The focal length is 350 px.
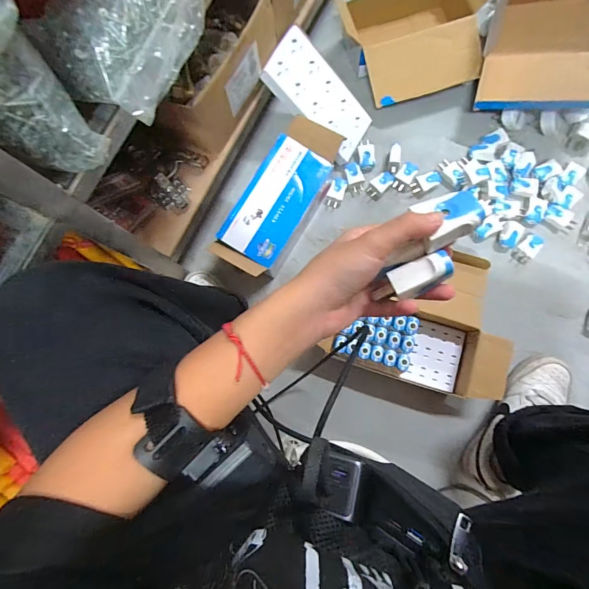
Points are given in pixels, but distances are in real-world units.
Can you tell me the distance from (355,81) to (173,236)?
1.587ft

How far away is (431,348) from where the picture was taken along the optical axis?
594 mm

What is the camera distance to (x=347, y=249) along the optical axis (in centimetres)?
21.5

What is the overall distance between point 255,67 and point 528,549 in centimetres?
66.3

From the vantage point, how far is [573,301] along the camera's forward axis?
61.5cm

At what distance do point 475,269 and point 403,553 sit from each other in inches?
17.78

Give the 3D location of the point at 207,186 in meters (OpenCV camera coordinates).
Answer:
(-0.144, -0.179, 0.573)

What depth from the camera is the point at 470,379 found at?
54.4 centimetres

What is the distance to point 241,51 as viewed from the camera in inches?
19.17

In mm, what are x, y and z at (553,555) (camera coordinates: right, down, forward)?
(201, 203, 272)

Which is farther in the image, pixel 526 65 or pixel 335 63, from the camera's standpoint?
pixel 335 63

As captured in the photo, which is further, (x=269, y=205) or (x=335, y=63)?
(x=335, y=63)

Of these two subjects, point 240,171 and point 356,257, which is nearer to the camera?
point 356,257

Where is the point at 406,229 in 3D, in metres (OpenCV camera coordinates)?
(0.069, -0.040, 0.213)

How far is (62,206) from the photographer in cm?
34.3

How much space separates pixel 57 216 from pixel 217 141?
0.278m

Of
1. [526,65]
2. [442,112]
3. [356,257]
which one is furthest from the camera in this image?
[442,112]

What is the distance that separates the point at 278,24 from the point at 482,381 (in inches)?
25.24

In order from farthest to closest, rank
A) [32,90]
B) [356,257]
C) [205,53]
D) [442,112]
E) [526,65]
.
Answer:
[442,112]
[526,65]
[205,53]
[32,90]
[356,257]

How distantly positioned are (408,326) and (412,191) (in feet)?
0.863

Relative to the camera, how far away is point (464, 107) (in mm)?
672

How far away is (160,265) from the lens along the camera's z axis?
0.549 metres

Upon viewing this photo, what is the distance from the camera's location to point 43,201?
0.324 meters
